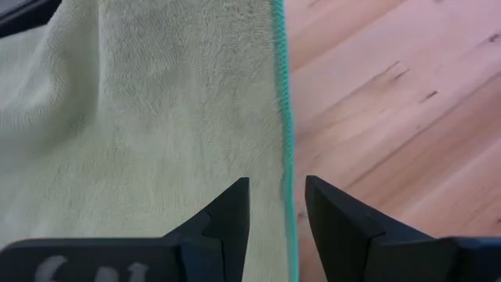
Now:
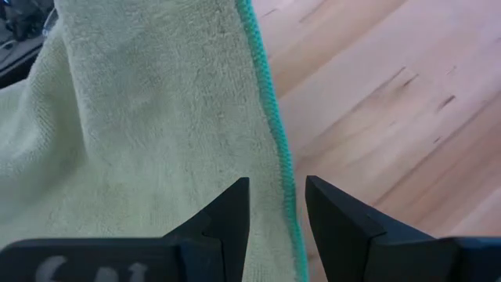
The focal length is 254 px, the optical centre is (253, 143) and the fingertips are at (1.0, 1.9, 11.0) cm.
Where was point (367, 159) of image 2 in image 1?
[357, 139]
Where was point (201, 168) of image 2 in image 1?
[211, 138]
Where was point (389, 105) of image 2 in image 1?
[381, 94]
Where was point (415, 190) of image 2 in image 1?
[393, 169]
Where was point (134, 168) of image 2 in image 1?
[144, 132]
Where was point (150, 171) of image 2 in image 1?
[159, 137]
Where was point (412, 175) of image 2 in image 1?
[394, 156]
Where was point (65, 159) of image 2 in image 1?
[75, 117]
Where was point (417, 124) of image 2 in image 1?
[403, 112]
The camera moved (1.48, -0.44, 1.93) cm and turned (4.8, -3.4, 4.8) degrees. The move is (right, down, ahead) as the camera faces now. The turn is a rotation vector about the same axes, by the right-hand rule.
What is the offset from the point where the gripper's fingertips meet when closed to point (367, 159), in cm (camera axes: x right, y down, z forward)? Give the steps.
Match in image 1: (357, 139)
Lens distortion: small
Without the rotation = (357, 139) rotated by (-4.8, 3.4, -4.8) degrees = (375, 151)
Parallax in x = 375 - 367 = 8 px, too small to triangulate
Depth by eye: about 15.8 cm
Right of the camera = (x - centre x) * depth / focal length = (367 - 253) * 15.8 / 254 = 7.1 cm
Down from the camera = (y - centre y) * depth / focal length = (159 - 143) * 15.8 / 254 = 1.0 cm
From the fingertips = (right, down, depth) - fingertips = (7.1, 1.0, 15.8) - (1.0, 1.9, 11.0) = (6.1, -0.9, 4.8) cm
Between the fingers? no
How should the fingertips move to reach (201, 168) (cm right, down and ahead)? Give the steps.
Match in image 1: (211, 138)
Lens distortion: small
Without the rotation = (211, 138) rotated by (-4.8, 3.4, -4.8) degrees = (227, 162)
Parallax in x = 227 - 201 = 26 px
Pixels from centre = 227 - 253 = -26 px
Depth = (focal length * move right - pixels from centre * move ahead) / parallax = (254 * 1.48 - (-26) * 1.93) / 26 = (375.92 - (-50.18)) / 26 = 426.1 / 26 = 16.4 cm
Right of the camera = (x - centre x) * depth / focal length = (201 - 253) * 16.4 / 254 = -3.4 cm
Down from the camera = (y - centre y) * depth / focal length = (168 - 143) * 16.4 / 254 = 1.6 cm
From the fingertips = (right, down, depth) - fingertips = (-3.4, 1.6, 16.4) - (1.0, 1.9, 11.0) = (-4.4, -0.3, 5.4) cm
Between the fingers? no
